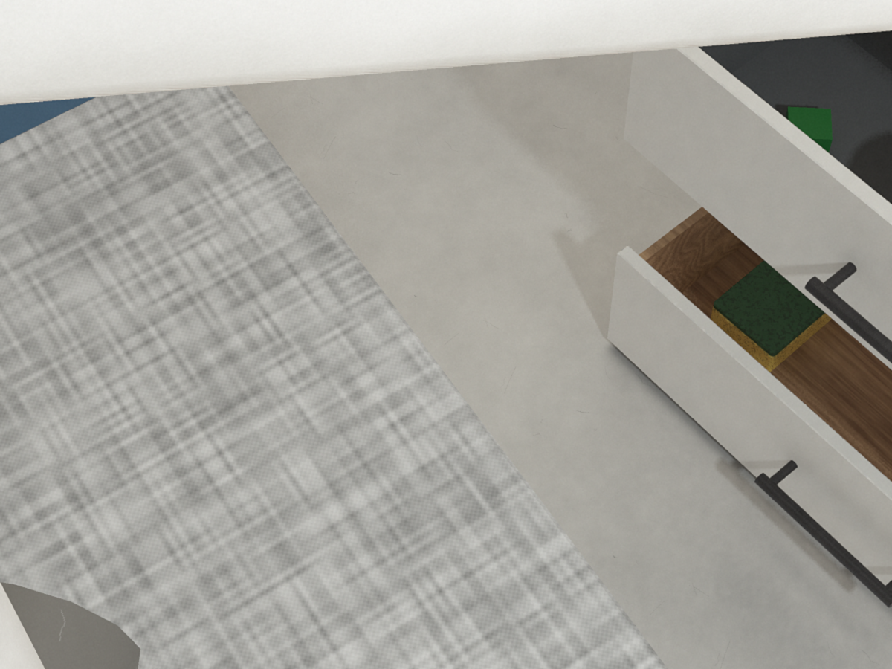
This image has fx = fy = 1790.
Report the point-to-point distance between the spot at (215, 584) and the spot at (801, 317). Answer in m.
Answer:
~0.89 m
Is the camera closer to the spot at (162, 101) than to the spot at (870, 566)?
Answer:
yes
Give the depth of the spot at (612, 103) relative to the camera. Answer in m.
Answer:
~1.74 m
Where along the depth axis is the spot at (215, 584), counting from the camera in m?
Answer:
~0.78 m
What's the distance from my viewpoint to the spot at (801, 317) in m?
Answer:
~1.56 m
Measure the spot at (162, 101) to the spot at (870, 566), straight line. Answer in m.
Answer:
~0.78 m
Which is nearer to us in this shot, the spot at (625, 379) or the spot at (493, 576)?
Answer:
the spot at (493, 576)
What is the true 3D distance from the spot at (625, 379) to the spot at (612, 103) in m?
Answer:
~0.31 m
